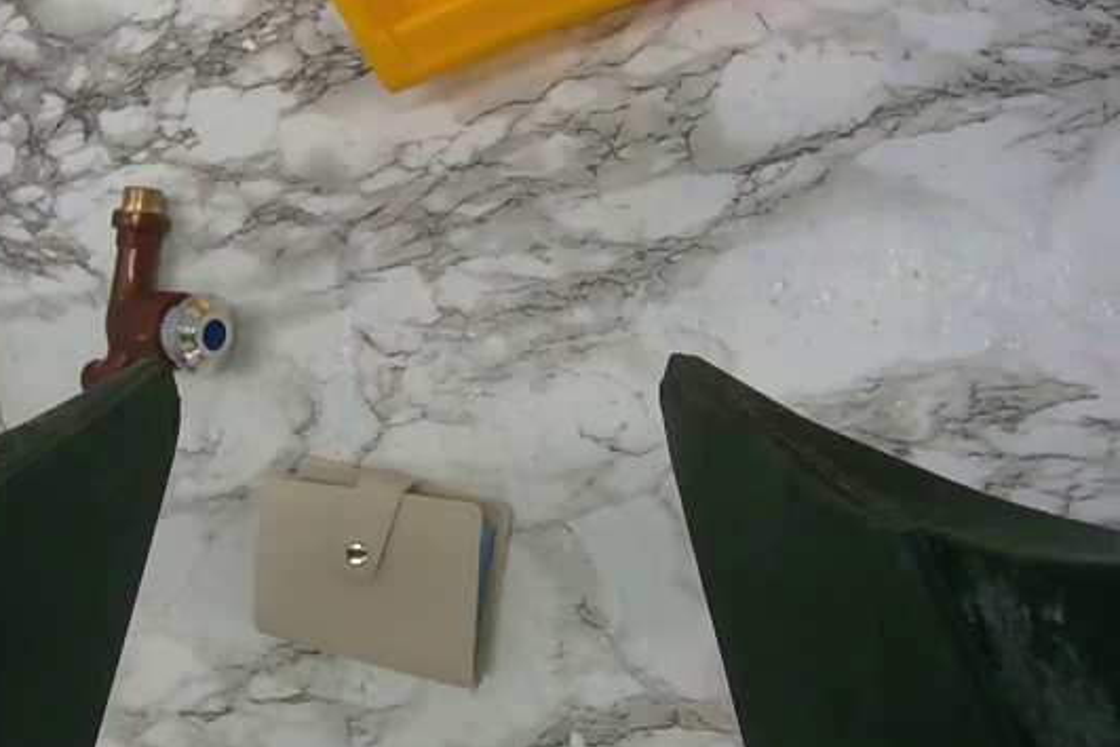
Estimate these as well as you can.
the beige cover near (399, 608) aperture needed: 11 cm
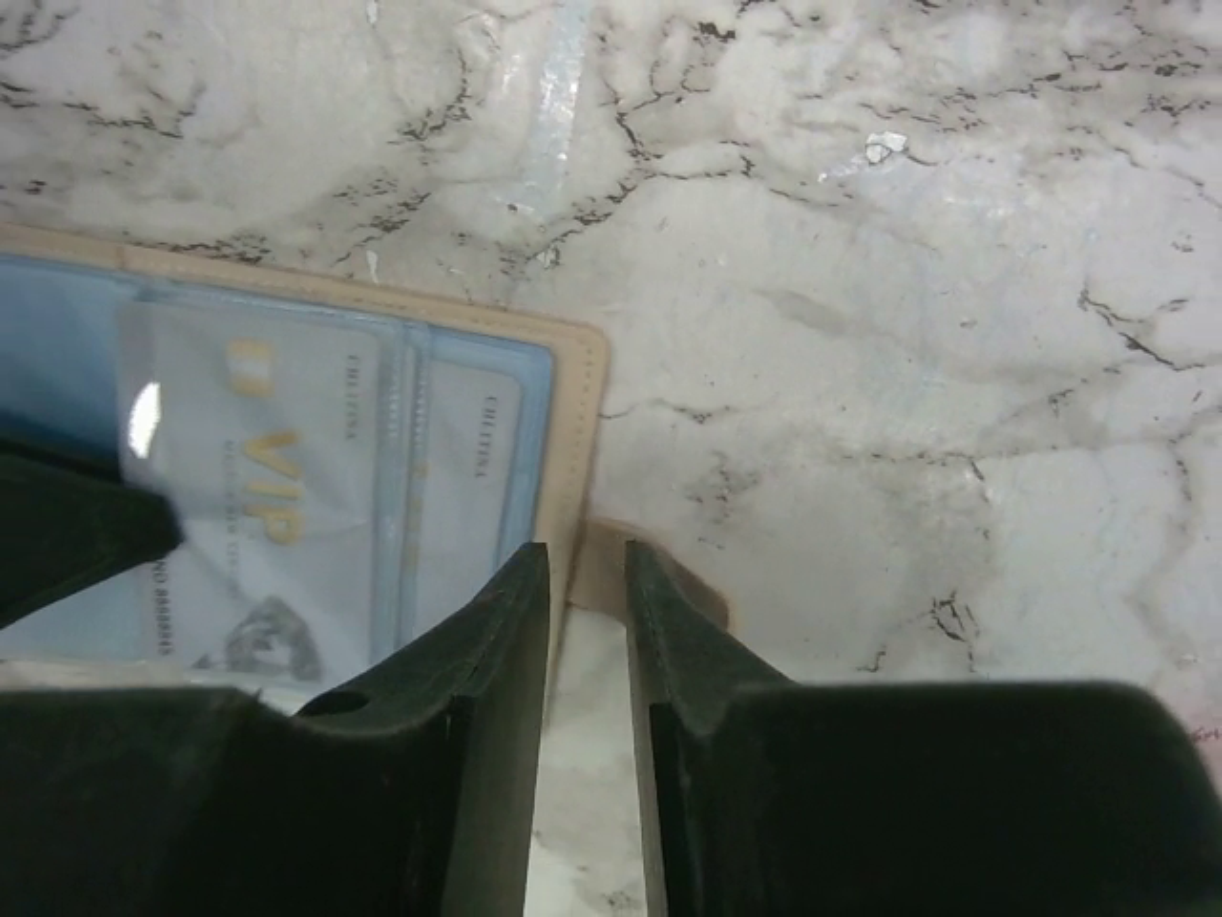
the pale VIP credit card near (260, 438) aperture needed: 5 cm
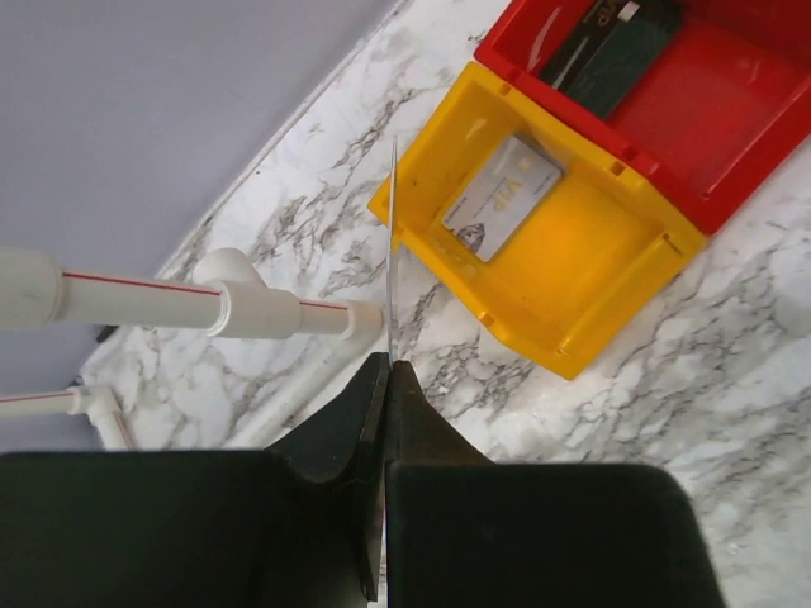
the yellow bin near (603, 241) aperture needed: 12 cm
